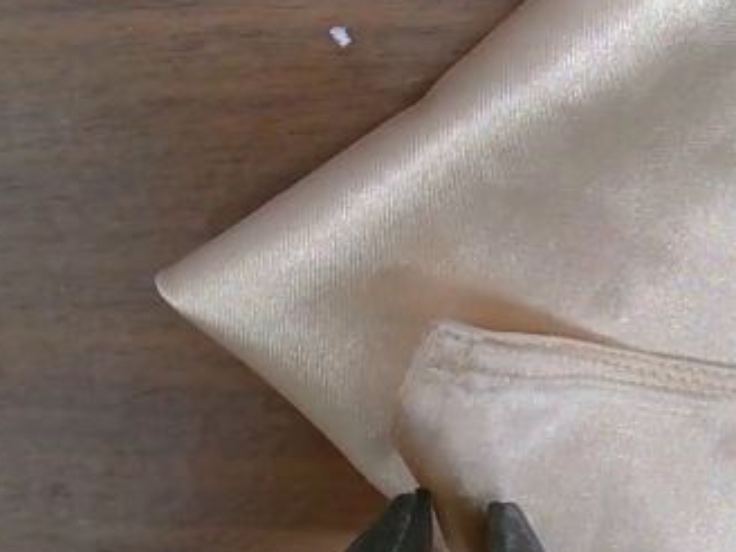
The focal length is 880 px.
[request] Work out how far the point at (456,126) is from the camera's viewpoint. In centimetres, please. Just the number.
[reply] 15.2
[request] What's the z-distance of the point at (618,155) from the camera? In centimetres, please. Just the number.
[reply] 16.0
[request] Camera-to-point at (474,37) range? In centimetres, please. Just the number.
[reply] 16.8
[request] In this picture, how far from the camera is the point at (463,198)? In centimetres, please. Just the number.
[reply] 15.7
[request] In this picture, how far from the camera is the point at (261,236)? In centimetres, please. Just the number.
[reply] 15.5
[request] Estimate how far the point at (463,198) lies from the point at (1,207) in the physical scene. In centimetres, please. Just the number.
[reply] 8.2
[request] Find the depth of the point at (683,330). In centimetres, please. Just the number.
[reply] 17.2
